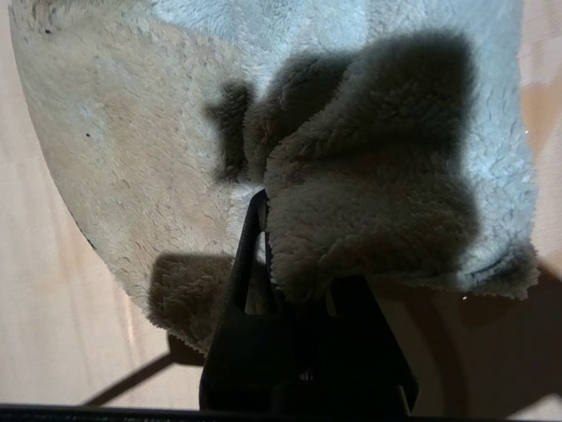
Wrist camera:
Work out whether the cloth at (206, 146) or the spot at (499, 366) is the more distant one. the spot at (499, 366)
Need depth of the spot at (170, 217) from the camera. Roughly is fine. about 14 cm
